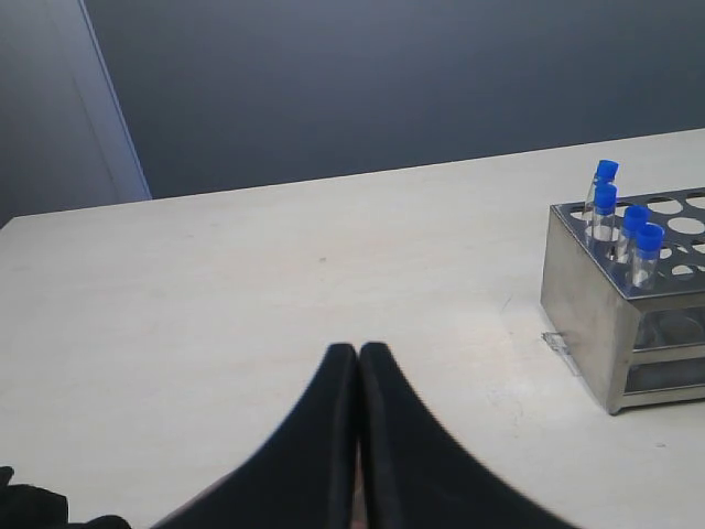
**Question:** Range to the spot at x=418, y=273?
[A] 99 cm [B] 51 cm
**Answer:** B

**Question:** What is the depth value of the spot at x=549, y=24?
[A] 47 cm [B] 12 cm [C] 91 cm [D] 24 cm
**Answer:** C

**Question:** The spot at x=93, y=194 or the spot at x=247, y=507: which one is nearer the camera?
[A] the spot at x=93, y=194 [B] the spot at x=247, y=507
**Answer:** B

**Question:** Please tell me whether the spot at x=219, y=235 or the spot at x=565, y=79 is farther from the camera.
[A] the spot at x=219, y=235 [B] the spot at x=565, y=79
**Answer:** B

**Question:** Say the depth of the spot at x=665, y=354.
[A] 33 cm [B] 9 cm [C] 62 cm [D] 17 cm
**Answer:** A

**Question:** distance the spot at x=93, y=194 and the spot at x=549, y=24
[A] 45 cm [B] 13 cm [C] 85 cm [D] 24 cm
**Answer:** C

